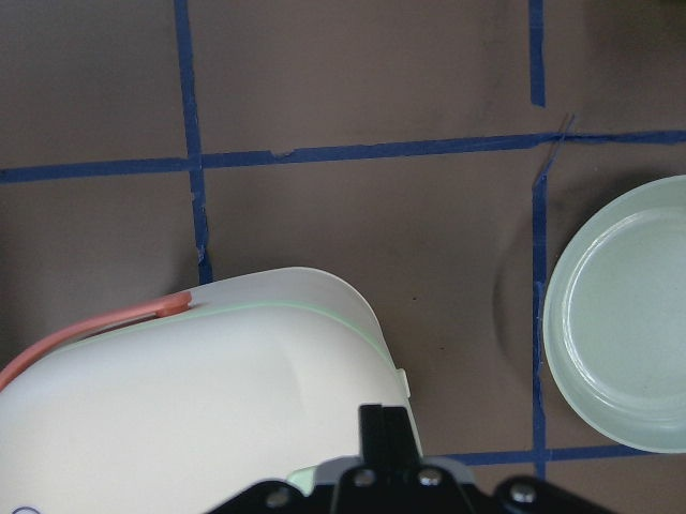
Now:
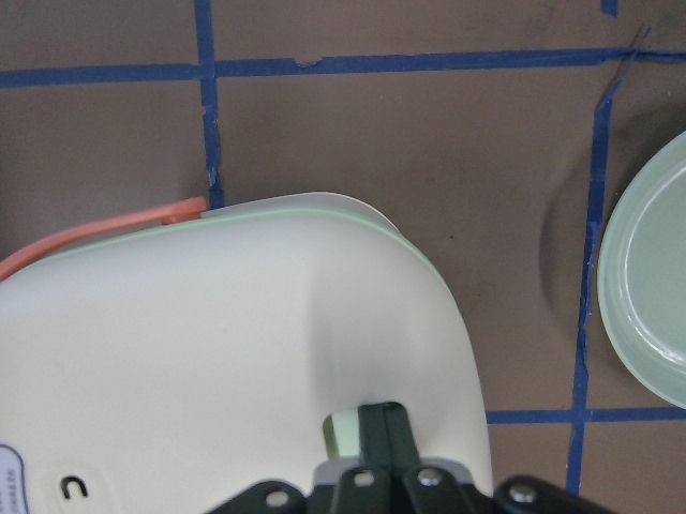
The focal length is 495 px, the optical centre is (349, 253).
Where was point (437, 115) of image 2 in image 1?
[396, 194]
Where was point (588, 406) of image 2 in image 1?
[548, 446]
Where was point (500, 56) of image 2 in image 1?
[447, 143]
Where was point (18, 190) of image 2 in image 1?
[28, 270]
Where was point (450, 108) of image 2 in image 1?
[407, 188]
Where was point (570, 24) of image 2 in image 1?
[506, 114]
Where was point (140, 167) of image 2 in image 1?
[137, 247]
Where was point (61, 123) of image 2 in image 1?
[67, 212]
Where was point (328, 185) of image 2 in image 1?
[304, 257]
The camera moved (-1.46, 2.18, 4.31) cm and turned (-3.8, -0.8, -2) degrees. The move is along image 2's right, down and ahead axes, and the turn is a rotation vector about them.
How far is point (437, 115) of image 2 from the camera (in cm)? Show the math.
Same point in image 1: (396, 194)
Lens distortion: small
With the camera's turn undone = (396, 194) rotated by (3.8, 0.8, 2) degrees = (406, 162)
Shift in y = 162 - 115 = 47 px
Pixels from centre = 162 - 253 = -91 px
Depth = (focal length * move down - pixels from centre * move ahead) / shift = (495 * 2.18 - (-91) * 4.31) / 47 = (1079.1 - (-392.21)) / 47 = 1471.31 / 47 = 31.3 cm
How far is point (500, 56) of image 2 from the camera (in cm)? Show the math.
Same point in image 1: (447, 143)
Lens distortion: small
With the camera's turn undone = (447, 143) rotated by (3.8, 0.8, 2) degrees = (460, 111)
Shift in y = 111 - 56 = 55 px
Pixels from centre = 111 - 253 = -142 px
Depth = (focal length * move down - pixels from centre * move ahead) / shift = (495 * 2.18 - (-142) * 4.31) / 55 = (1079.1 - (-612.02)) / 55 = 1691.12 / 55 = 30.7 cm
